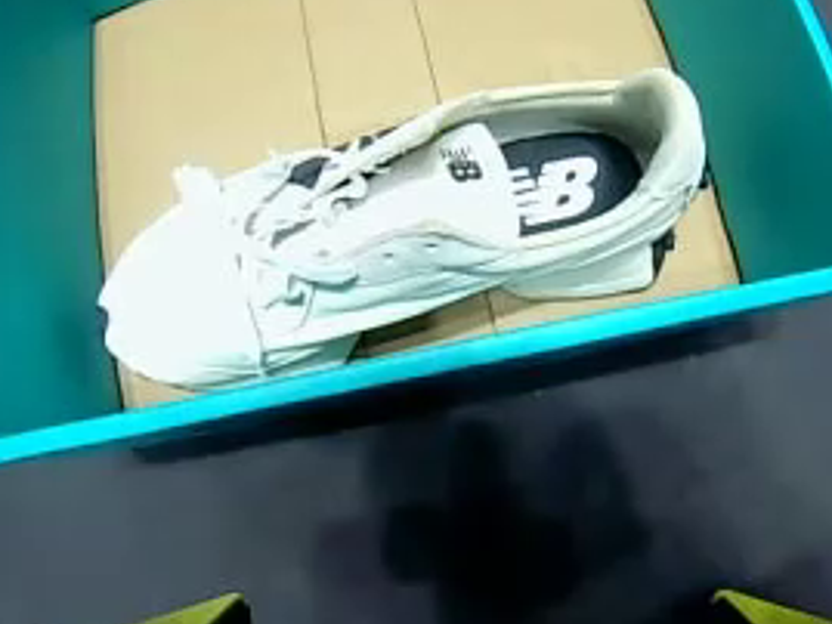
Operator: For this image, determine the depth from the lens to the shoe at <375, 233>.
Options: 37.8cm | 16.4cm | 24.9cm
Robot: 24.9cm
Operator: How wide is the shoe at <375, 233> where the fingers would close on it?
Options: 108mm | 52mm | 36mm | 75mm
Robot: 75mm
